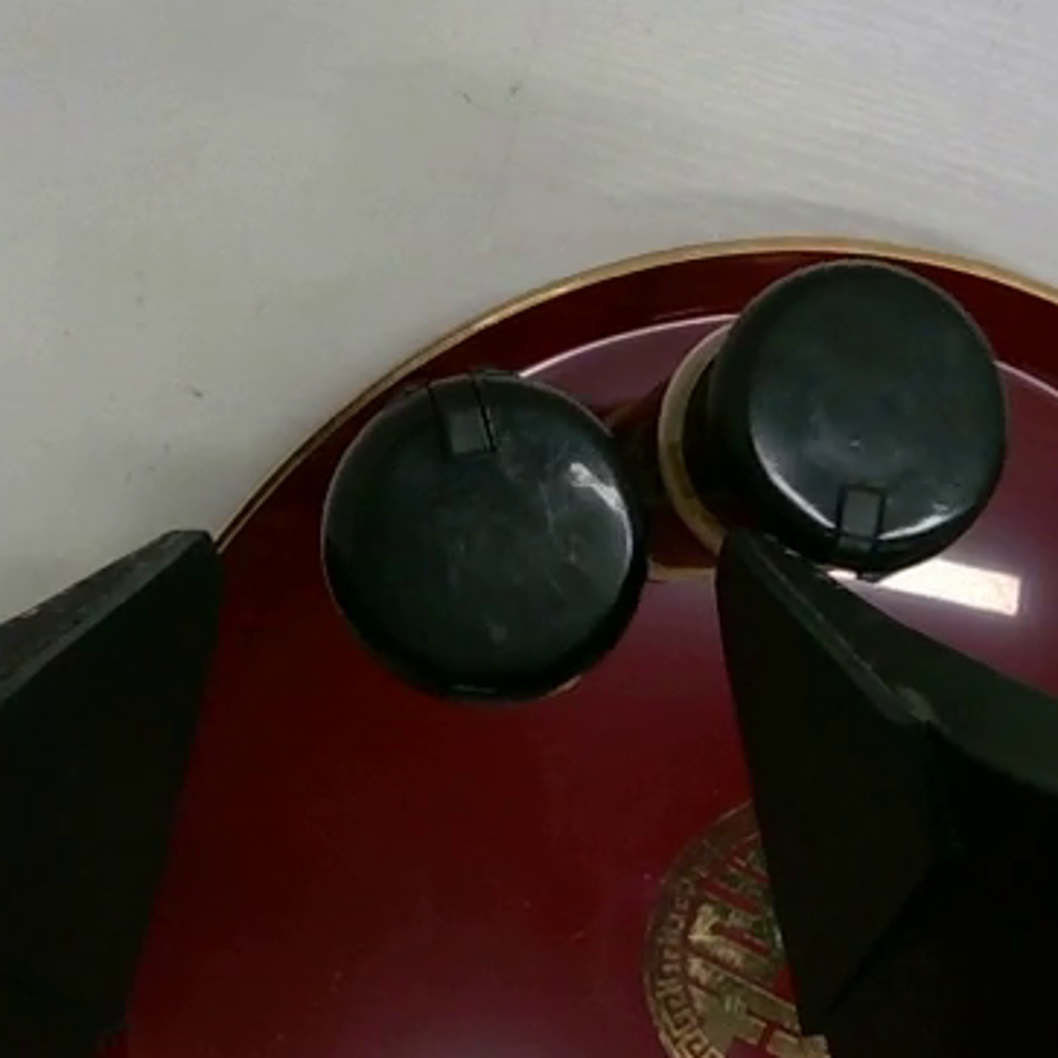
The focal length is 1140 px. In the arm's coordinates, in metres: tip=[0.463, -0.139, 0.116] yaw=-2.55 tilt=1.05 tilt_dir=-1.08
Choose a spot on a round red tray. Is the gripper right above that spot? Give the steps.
Round red tray: pixel (435, 910)
Spot straight below the gripper: (464, 559)
Offset right in the picture ≈ 0.006 m, after correcting for the viewing angle (in raw pixels, the point is left of the landing spot)
Offset up in the picture ≈ -0.068 m
Picture right, in the arm's axes = (cos(yaw), sin(yaw)) = (cos(-2.55), sin(-2.55)) = (-0.830, -0.558)
Picture up, in the arm's axes = (-sin(yaw), cos(yaw)) = (0.558, -0.830)
Move = offset right · picture right + offset up · picture up = 0.006 · (-0.830, -0.558) + (-0.068) · (0.558, -0.830) = (-0.043, 0.053) m
Target = tip + move = (0.463, -0.139) + (-0.043, 0.053) = (0.420, -0.086) m
Distance to move = √((-0.043)² + 0.053²) = 0.068 m
Lined up (within 0.02 m)? 0.068 ≥ 0.02, so no
